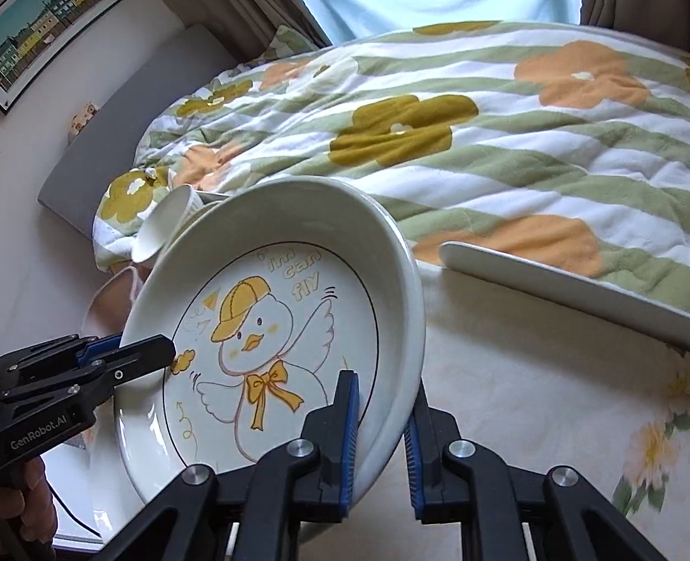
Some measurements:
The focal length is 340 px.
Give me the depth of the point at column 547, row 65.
It's roughly 51.4 cm from the lens.
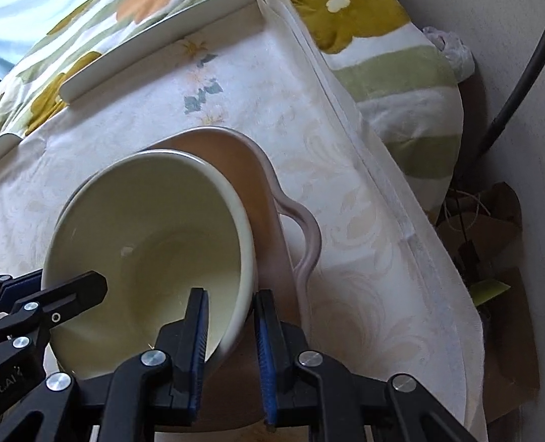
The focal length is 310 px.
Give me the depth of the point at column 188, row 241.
It's roughly 15.4 cm from the lens.
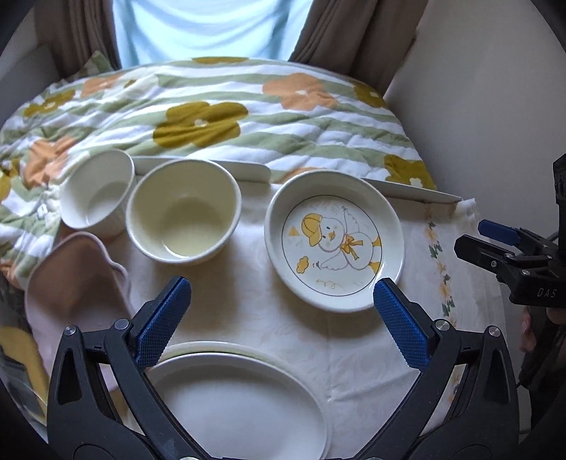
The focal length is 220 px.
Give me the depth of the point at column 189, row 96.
It's roughly 61.7 cm from the lens.
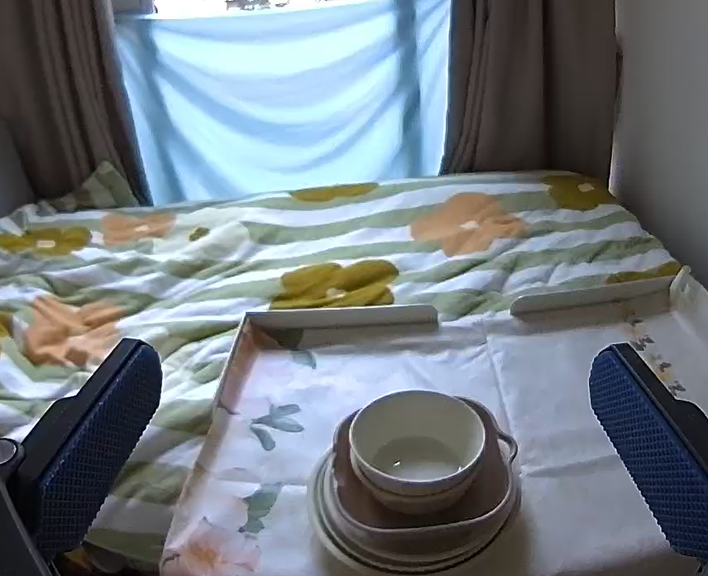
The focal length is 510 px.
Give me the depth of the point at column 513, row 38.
It's roughly 136.8 cm from the lens.
